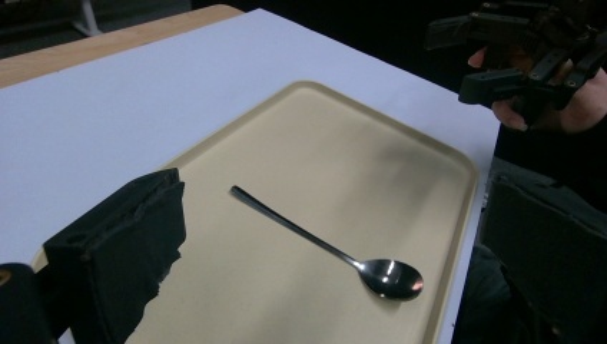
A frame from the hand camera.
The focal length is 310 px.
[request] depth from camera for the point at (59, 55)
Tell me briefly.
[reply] Somewhere near 16.9 in.
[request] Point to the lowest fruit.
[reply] I don't see the lowest fruit anywhere in the frame.
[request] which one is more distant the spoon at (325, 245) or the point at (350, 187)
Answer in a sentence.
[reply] The more distant is the point at (350, 187).
